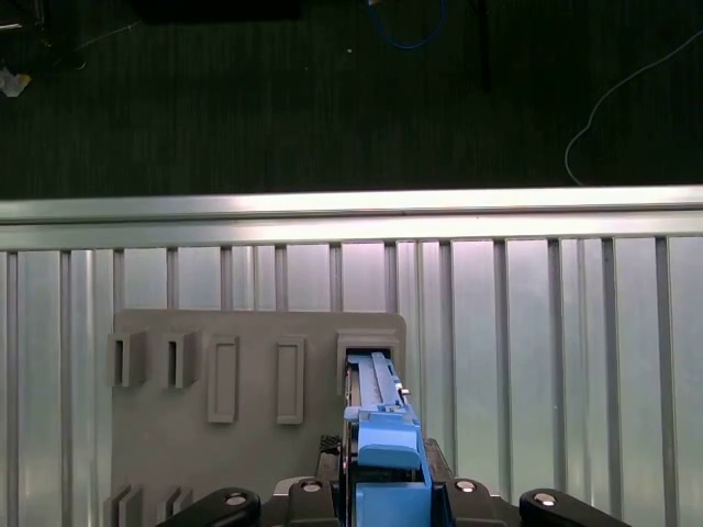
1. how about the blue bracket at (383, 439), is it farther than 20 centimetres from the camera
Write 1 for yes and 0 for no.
0
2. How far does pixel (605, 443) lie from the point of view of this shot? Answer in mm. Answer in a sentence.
The estimated depth of pixel (605, 443) from the camera is 313 millimetres.
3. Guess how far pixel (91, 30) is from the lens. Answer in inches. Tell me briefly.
From the lens, pixel (91, 30) is about 45.0 inches away.
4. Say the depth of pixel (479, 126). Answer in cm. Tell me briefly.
Pixel (479, 126) has a depth from the camera of 115.0 centimetres.
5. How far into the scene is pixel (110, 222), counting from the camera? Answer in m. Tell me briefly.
Pixel (110, 222) has a depth from the camera of 0.314 metres.
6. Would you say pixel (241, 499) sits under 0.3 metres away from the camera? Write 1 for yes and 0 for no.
1
